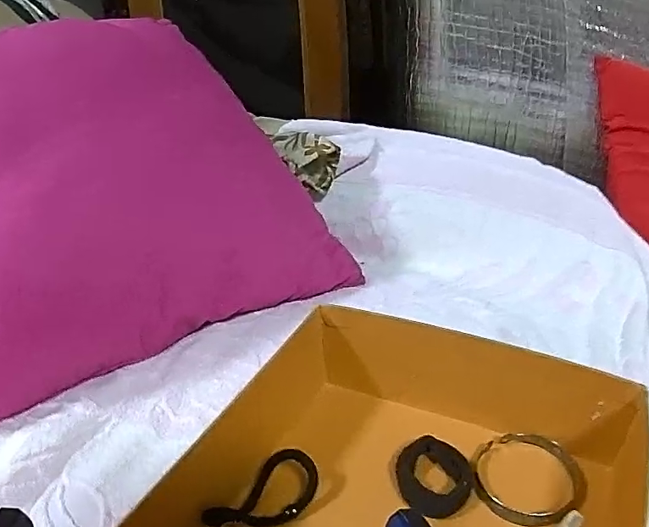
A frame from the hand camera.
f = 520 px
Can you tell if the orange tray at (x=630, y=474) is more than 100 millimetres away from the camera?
yes
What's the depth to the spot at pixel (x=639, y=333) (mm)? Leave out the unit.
427
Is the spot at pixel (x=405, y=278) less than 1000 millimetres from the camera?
yes
